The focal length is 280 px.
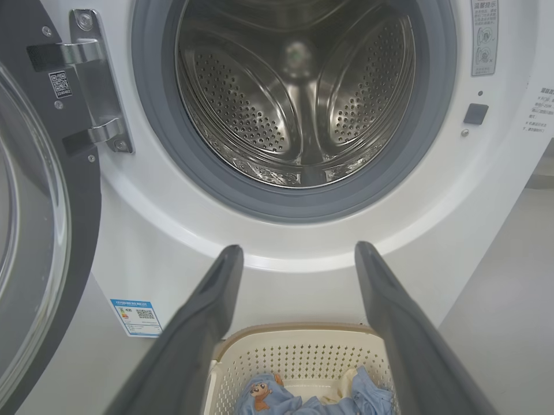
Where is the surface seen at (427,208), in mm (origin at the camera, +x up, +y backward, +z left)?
(-2, -349, -196)

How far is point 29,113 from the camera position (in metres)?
0.150

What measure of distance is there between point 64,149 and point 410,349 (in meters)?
0.294

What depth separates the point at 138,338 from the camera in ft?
1.783

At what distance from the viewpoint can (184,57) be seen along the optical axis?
342 millimetres

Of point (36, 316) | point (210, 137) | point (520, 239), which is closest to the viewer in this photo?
point (36, 316)

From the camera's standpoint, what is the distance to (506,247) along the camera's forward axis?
772 millimetres

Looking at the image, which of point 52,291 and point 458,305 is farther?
point 458,305

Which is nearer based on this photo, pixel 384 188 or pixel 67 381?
pixel 384 188

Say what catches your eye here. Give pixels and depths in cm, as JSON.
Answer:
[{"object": "basket", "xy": [295, 351], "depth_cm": 44.8}]

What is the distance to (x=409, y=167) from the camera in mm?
324

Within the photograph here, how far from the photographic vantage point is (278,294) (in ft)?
1.441

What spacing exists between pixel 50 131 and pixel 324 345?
0.429 m

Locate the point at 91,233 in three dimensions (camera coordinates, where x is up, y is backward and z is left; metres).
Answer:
(-0.026, -0.297, 0.184)

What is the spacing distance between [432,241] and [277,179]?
0.234 metres

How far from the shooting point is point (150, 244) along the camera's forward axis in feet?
1.263

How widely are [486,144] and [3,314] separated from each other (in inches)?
17.79

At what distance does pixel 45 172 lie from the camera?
0.563 ft
